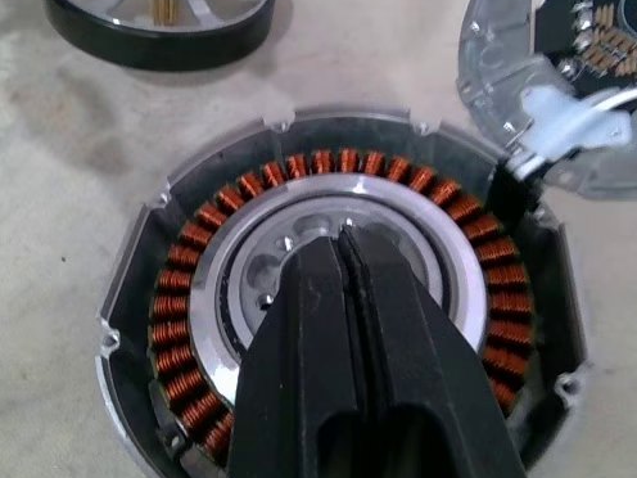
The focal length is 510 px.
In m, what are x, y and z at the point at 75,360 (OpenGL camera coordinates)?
(-0.061, -0.030, -0.125)

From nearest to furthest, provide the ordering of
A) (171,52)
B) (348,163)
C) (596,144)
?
(596,144) < (348,163) < (171,52)

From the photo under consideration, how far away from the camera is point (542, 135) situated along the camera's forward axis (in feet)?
0.357

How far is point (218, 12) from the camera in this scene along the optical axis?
198mm

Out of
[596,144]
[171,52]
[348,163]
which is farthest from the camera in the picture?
[171,52]

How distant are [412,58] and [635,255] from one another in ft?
0.307

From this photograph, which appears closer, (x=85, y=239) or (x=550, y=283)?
(x=550, y=283)

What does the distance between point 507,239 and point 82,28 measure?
14.8 centimetres

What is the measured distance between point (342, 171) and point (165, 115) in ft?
0.275

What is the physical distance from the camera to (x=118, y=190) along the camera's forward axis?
15.6cm

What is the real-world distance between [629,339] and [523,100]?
0.065m

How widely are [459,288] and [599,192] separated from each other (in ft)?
0.110

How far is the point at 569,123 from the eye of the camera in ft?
0.347

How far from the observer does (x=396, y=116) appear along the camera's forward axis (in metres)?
0.129

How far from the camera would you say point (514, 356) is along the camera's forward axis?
0.348ft

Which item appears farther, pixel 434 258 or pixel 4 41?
pixel 4 41

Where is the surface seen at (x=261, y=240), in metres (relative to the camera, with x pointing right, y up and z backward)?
(-0.013, 0.000, -0.113)

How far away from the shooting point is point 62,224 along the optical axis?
0.150 metres

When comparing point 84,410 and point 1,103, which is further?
point 1,103

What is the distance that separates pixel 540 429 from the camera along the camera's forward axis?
4.16 inches

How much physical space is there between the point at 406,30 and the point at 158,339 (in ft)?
0.474

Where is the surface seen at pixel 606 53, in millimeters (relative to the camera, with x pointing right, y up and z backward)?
(62, 40, -110)

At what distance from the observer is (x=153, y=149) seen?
0.165m
